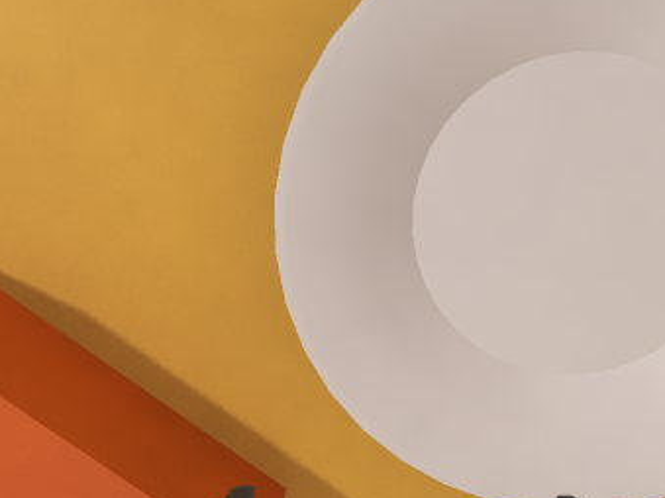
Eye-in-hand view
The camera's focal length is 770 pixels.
[request] distance from the plate at (593, 202) to the point at (428, 232)? Use a full sentence.
[reply] From the plate at (593, 202) to the point at (428, 232) it is 4.0 cm.
[request] how far away is the point at (634, 124) from the camera in this shot
Use a full sentence.
[reply] From the lens, the point at (634, 124) is about 17.4 cm away.
[request] The plate at (593, 202) — depth? Use a full sentence.
[reply] The camera's distance to the plate at (593, 202) comes out to 17.9 cm.
[request] depth from camera for the point at (203, 28)
Use a full sentence.
[reply] The range from the camera to the point at (203, 28) is 18.3 cm.
[request] What's the z-distance of the point at (428, 232) from the camera? Use a full sentence.
[reply] The range from the camera to the point at (428, 232) is 18.5 cm.
[request] How far away does the point at (546, 232) sit from the point where this was shot? Use a full sentence.
[reply] The distance between the lens and the point at (546, 232) is 18.2 cm.
[request] Tell me how far it is between the point at (377, 393) and the point at (365, 302). Use a full sentence.
[reply] The real-world distance between the point at (377, 393) and the point at (365, 302) is approximately 2.2 cm.
